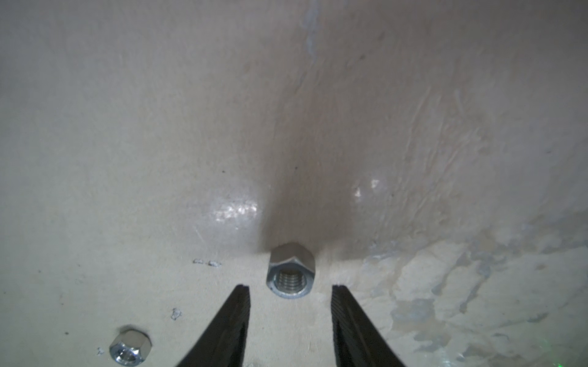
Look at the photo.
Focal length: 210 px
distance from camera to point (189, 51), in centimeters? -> 8.3 cm
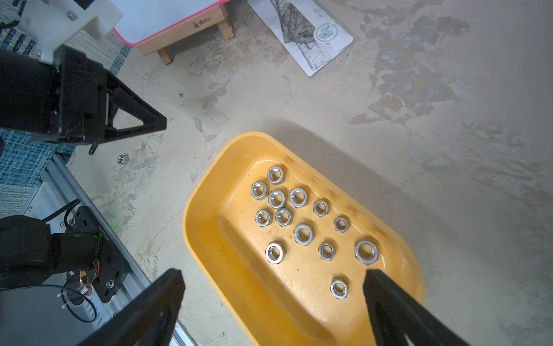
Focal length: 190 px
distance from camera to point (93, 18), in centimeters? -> 16.9 cm
